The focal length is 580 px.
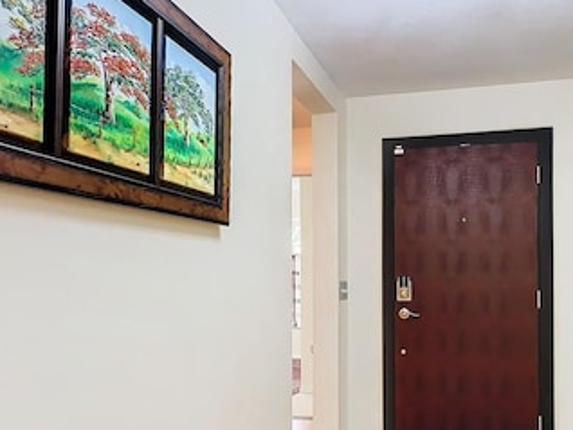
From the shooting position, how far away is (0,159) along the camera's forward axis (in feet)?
3.67

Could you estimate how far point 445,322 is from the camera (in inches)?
145

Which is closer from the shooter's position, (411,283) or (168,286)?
(168,286)

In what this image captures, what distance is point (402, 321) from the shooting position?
378cm

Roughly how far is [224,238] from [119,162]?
0.67 meters

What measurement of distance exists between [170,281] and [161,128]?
43 centimetres

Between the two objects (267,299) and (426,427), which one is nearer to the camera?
(267,299)

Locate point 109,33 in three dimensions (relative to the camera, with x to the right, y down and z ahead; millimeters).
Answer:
(-416, -422, 1471)

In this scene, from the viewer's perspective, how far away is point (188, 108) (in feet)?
5.93

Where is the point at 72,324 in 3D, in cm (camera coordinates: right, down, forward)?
(-47, 25, 130)

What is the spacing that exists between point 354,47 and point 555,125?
4.72 feet

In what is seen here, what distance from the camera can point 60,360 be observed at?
4.10 ft

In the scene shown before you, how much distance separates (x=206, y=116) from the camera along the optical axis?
1.92m

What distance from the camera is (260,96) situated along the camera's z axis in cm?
248

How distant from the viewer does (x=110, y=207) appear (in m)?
1.46

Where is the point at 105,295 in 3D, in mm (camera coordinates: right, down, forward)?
(-431, 200, 1410)

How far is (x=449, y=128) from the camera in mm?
3828

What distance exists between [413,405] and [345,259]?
3.54 feet

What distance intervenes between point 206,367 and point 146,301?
1.35 feet

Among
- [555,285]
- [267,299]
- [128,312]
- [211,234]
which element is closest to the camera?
[128,312]

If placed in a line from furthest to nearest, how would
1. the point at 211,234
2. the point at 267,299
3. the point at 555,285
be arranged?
the point at 555,285 > the point at 267,299 > the point at 211,234

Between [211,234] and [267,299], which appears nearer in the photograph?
[211,234]

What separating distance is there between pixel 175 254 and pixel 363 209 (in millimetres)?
2390
